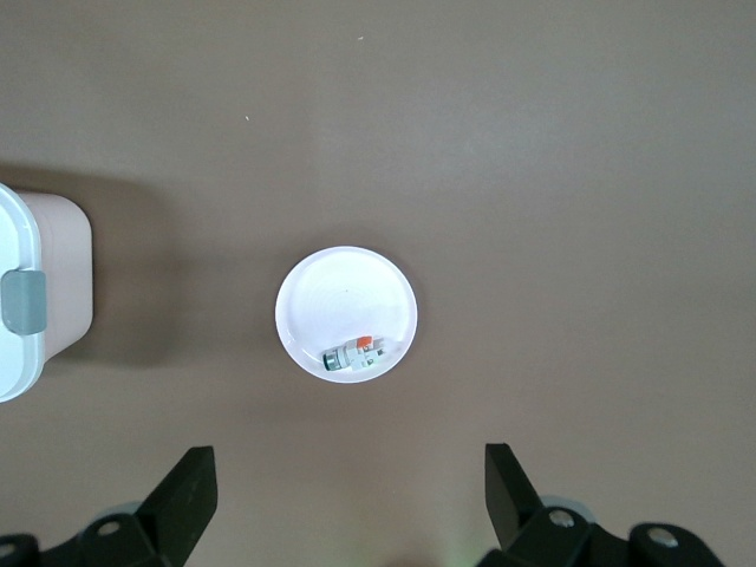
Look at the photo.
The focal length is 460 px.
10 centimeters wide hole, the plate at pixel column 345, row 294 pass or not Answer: No
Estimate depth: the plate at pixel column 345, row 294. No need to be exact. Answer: ~0.60 meters
